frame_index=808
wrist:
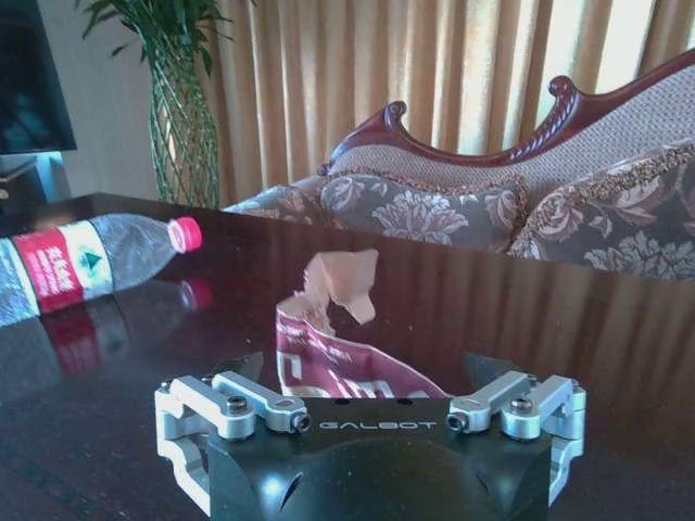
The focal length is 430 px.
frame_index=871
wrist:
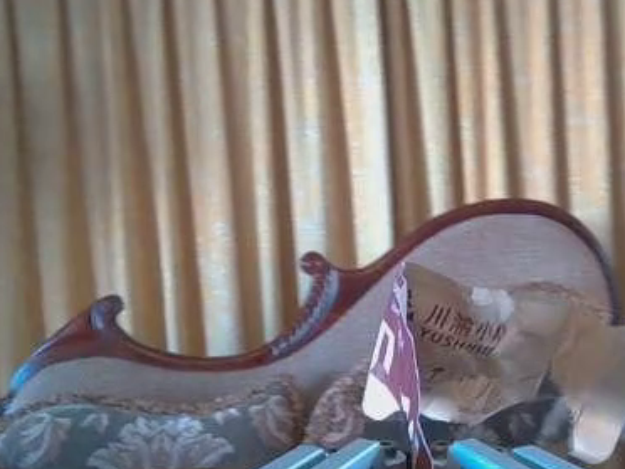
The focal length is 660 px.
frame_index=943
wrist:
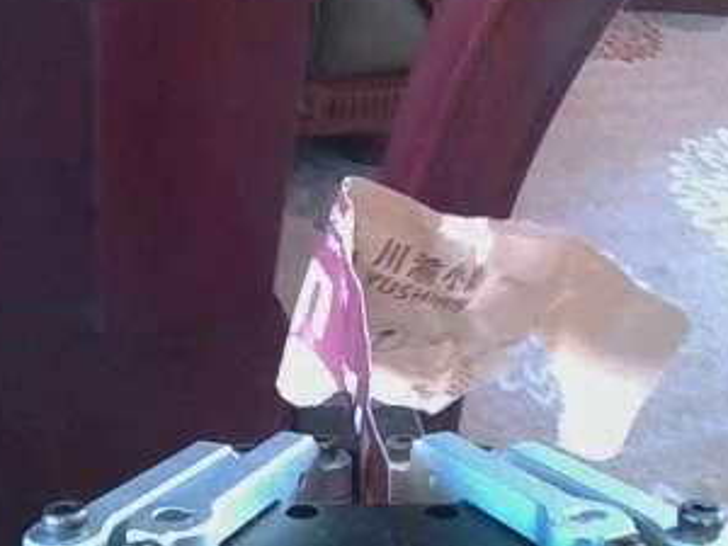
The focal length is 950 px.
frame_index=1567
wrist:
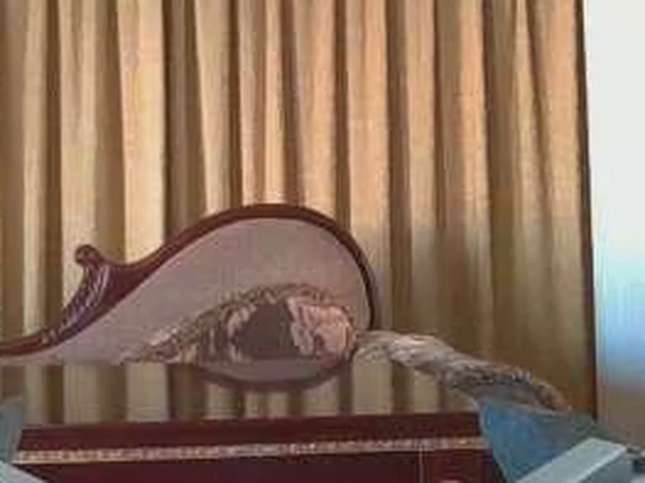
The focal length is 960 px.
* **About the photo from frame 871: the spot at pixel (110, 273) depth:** 2.36 metres
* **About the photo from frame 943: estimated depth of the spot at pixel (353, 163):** 1.34 metres
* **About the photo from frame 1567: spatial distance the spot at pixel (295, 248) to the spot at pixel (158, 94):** 0.83 metres
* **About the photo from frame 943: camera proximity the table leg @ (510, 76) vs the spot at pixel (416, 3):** the table leg @ (510, 76)
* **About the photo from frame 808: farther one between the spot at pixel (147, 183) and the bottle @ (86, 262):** the spot at pixel (147, 183)
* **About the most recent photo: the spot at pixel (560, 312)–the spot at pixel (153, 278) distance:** 1.55 metres
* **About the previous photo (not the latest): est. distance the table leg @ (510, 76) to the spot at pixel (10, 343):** 0.63 metres
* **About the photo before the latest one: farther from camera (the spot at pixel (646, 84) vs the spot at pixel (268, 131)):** the spot at pixel (646, 84)
